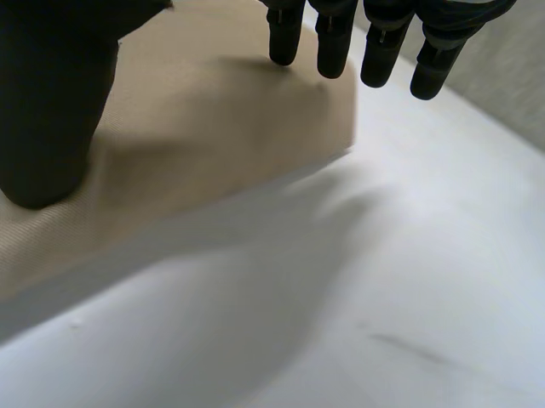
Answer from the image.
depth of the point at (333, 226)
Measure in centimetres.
roughly 19.5 cm
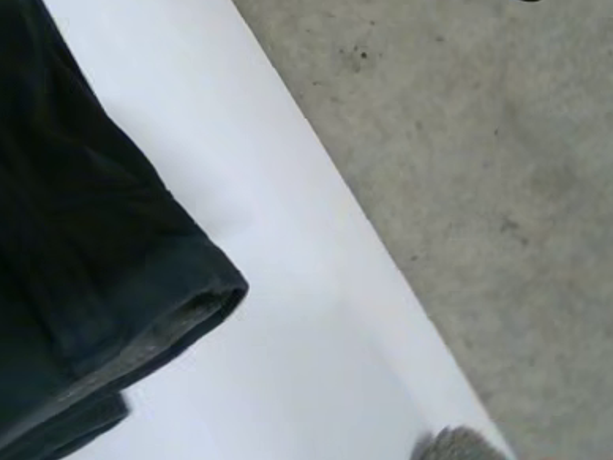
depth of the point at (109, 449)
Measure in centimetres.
roughly 18.8 cm
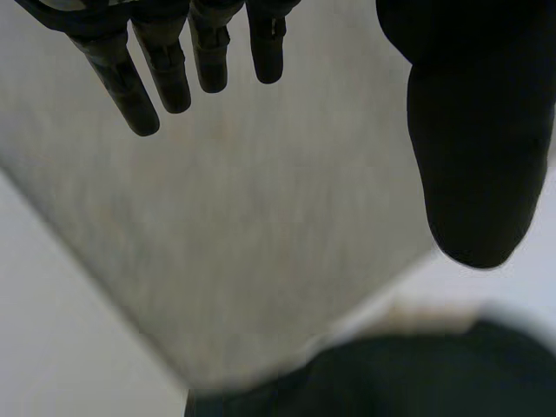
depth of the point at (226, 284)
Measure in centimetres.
roughly 58.1 cm
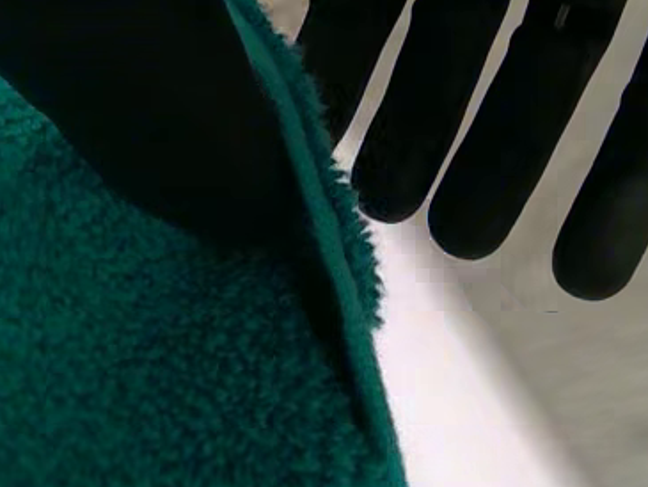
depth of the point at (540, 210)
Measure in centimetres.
roughly 56.2 cm
